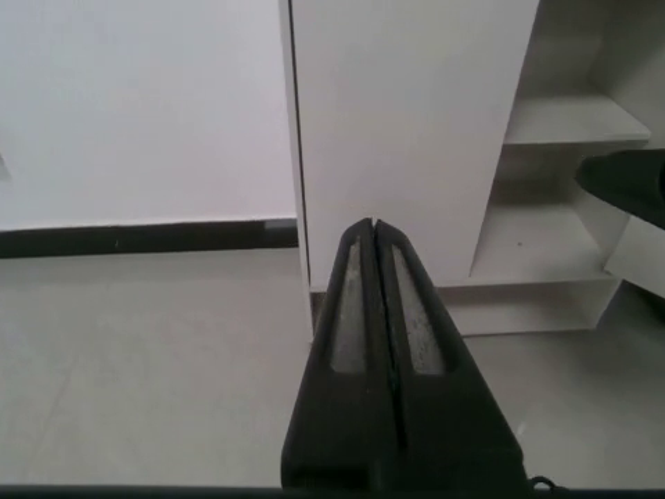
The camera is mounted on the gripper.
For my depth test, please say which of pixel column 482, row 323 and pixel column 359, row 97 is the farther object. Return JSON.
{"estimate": "pixel column 482, row 323"}
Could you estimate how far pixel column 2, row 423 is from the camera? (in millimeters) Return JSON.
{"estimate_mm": 500}
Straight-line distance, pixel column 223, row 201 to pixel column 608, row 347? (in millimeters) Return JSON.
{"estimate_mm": 556}
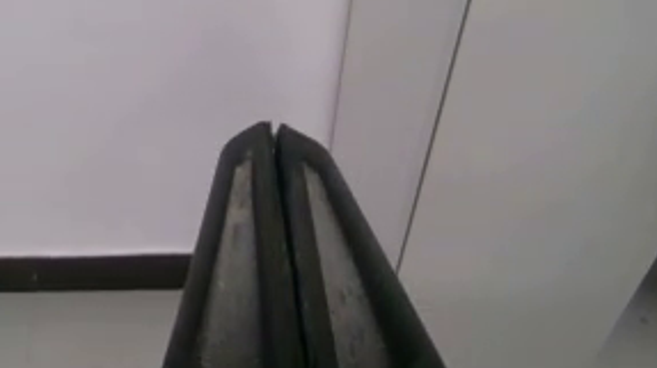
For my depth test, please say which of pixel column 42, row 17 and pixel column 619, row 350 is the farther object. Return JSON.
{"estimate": "pixel column 619, row 350"}
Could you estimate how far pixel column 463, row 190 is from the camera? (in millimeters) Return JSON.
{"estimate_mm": 467}
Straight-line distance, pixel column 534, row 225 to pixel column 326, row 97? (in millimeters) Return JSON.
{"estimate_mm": 218}
